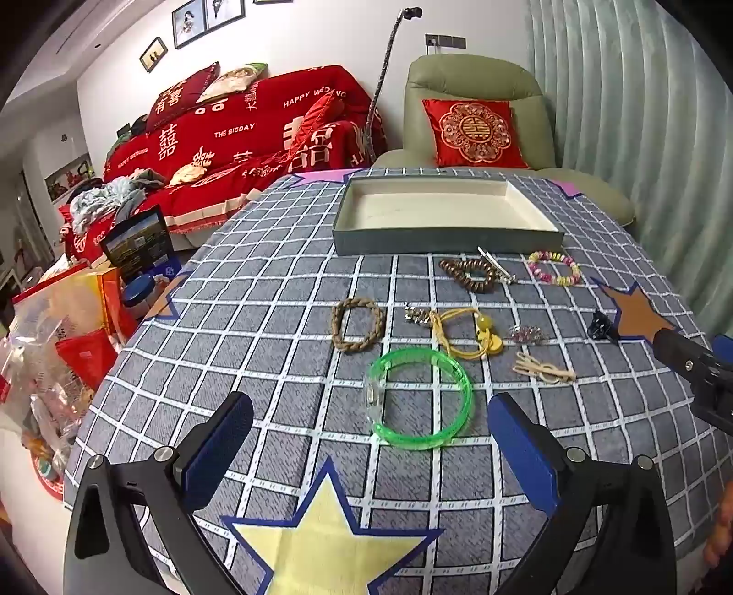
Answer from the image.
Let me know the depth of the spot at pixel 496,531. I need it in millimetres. approximately 116 mm
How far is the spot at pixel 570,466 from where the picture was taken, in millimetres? approximately 55 mm
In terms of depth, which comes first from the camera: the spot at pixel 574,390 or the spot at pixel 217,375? the spot at pixel 574,390
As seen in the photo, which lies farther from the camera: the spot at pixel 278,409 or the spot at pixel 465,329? the spot at pixel 465,329
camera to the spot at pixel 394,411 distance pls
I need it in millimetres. approximately 187 mm
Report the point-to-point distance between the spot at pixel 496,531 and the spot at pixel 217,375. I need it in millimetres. approximately 241 mm
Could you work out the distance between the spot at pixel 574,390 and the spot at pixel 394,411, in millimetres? approximately 146 mm
